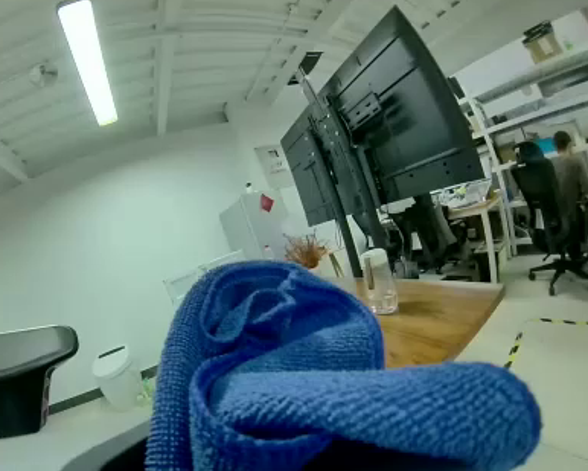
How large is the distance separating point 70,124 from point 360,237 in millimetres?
3864

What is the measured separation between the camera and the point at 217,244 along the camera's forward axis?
2519mm

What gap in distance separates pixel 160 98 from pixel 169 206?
1.130m

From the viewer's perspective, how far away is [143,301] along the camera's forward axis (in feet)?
6.562

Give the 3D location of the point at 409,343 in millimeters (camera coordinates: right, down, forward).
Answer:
(238, 197, 428)

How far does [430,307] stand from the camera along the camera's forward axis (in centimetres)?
55.7

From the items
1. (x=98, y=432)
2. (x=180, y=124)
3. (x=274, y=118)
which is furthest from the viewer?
(x=274, y=118)

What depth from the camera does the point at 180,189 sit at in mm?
2444

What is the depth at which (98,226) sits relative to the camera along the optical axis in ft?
6.258

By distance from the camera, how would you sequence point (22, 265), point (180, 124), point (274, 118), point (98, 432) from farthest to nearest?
point (274, 118) → point (180, 124) → point (22, 265) → point (98, 432)

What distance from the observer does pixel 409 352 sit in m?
0.398

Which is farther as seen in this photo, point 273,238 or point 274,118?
point 274,118

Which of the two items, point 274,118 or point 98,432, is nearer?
point 98,432

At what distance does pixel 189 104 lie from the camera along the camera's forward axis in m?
2.531

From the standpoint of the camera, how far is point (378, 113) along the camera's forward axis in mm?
938

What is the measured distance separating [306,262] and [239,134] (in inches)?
92.72

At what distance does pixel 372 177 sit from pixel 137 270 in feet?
7.415

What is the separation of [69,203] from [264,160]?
2357mm

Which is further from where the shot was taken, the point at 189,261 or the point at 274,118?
the point at 274,118

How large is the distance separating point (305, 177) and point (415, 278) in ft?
3.054

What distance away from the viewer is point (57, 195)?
1723mm

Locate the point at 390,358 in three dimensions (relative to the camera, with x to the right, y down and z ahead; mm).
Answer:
(191, 213, 395)

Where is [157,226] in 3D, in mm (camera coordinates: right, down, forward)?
(-1447, -157, 2234)
